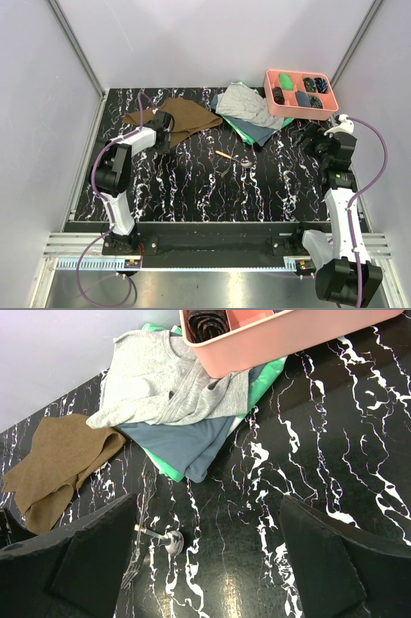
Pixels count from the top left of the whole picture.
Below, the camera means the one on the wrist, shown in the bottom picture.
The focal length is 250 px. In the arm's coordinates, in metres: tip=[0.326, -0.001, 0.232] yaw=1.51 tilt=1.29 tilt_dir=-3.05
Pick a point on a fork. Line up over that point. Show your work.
Fork: pixel (132, 570)
Where the gripper would land: (284, 535)
Error right in the image ≈ -0.257 m
Error up in the image ≈ -0.042 m
Image right, in the arm's axes = (cos(yaw), sin(yaw)) = (cos(1.51), sin(1.51)) = (0.061, 0.998)
Image up, in the arm's axes = (-sin(yaw), cos(yaw)) = (-0.998, 0.061)
Move = error right · image right + error up · image up = -0.257 · (0.061, 0.998) + (-0.042) · (-0.998, 0.061) = (0.026, -0.259) m
Goal = tip + move = (0.326, -0.001) + (0.026, -0.259) = (0.352, -0.260) m
Length of the move = √(0.026² + (-0.259)²) = 0.260 m
Lined up before the move (within 0.02 m)? 0.260 ≥ 0.02, so no
